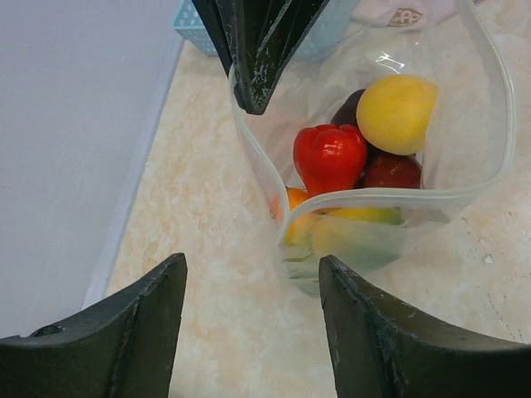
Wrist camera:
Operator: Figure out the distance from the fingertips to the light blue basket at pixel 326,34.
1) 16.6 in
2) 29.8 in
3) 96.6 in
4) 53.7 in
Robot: 1)
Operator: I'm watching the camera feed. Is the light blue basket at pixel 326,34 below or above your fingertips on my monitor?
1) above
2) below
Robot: 1)
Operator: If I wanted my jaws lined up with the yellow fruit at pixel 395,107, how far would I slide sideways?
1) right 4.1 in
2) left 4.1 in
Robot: 1)
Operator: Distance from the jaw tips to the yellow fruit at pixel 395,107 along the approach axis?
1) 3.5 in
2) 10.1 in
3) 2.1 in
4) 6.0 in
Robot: 4)
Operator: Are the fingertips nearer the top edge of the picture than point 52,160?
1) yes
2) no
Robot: 2)
